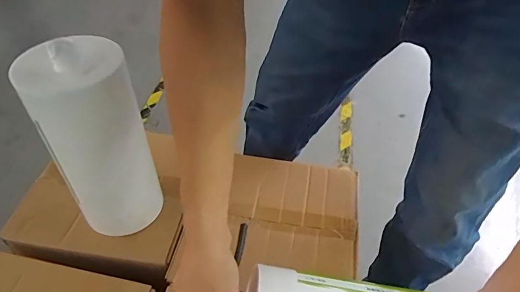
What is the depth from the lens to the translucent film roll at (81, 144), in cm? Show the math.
Opposite edges: (46, 40), (147, 227)
Physical span parallel to the image plane ~ 28.8 cm
Span in pixels = sqrt((147 - 46)**2 + (227 - 40)**2) = 213 px
Focal length ~ 390 px
Depth = focal length * physical span / span in pixels = 390 * 28.8 / 213 = 52.7 cm
